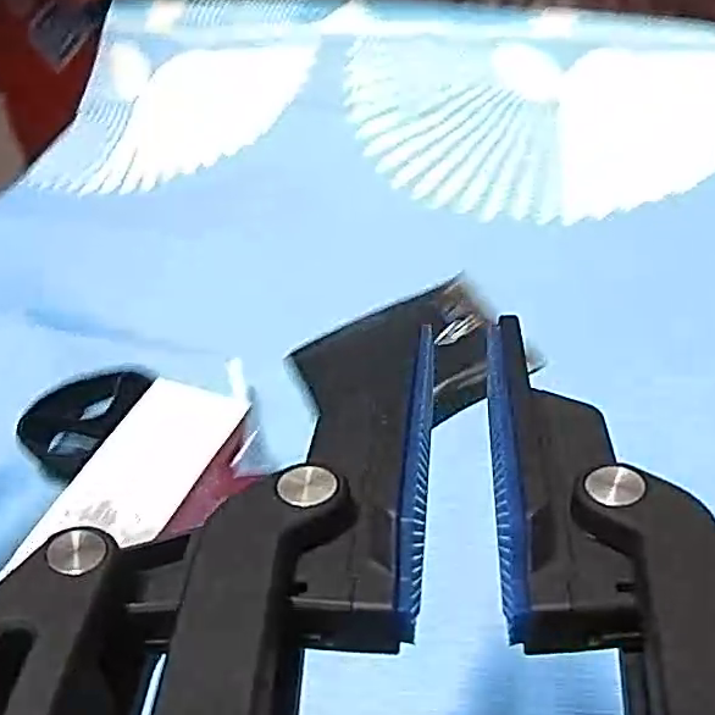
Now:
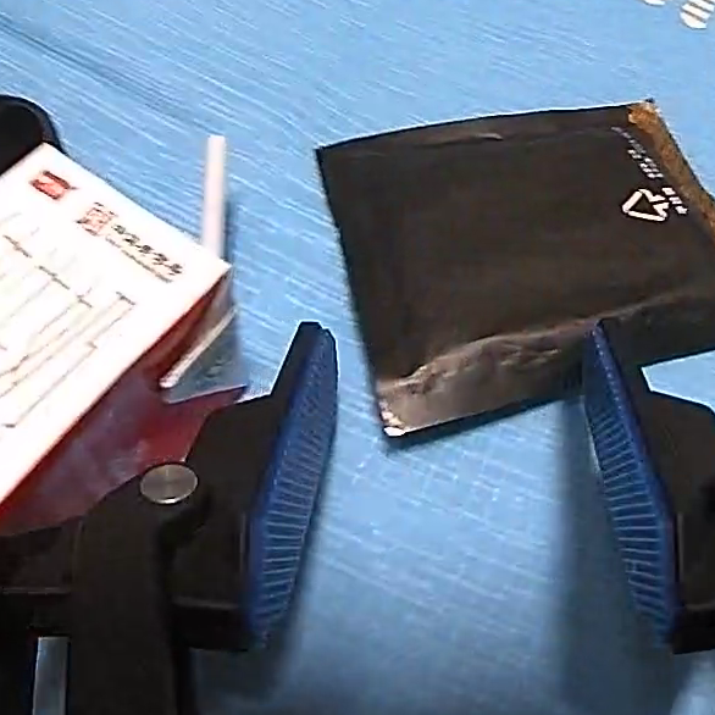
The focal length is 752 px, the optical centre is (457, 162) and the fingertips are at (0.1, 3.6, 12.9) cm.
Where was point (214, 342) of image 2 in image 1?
[253, 441]
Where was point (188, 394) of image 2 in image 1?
[246, 470]
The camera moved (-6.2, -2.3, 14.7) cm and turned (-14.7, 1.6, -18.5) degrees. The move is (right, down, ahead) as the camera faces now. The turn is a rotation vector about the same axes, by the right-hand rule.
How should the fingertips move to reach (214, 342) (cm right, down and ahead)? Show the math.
In image 1: (253, 441)
Lens distortion: too large to triangulate
Depth ≈ 11.5 cm
Right of the camera ≈ -3.9 cm
Down from the camera ≈ 2.9 cm
Offset = (right, down, depth) − fingertips = (-3.9, 2.9, 11.5) − (0.1, 3.6, 12.9) = (-4.0, -0.7, -1.4) cm
Would closing now pinch that exact spot? maybe
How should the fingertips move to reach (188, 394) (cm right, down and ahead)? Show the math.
In image 1: (246, 470)
Lens distortion: too large to triangulate
Depth ≈ 11.4 cm
Right of the camera ≈ -4.4 cm
Down from the camera ≈ 3.8 cm
Offset = (right, down, depth) − fingertips = (-4.4, 3.8, 11.4) − (0.1, 3.6, 12.9) = (-4.5, 0.2, -1.5) cm
Would closing now pinch that exact spot? maybe
